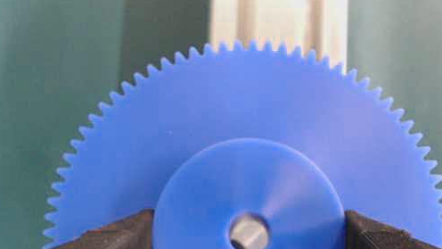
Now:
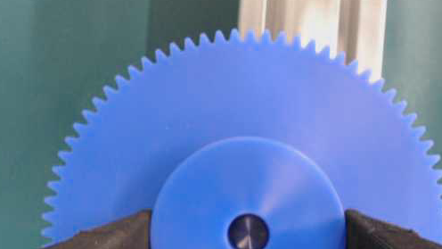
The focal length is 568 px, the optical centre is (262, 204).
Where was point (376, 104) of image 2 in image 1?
moved
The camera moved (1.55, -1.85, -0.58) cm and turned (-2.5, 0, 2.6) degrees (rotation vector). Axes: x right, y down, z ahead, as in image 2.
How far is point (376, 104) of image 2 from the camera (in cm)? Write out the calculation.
In image 1: it moved, so can't triangulate
Depth ≈ 17.2 cm
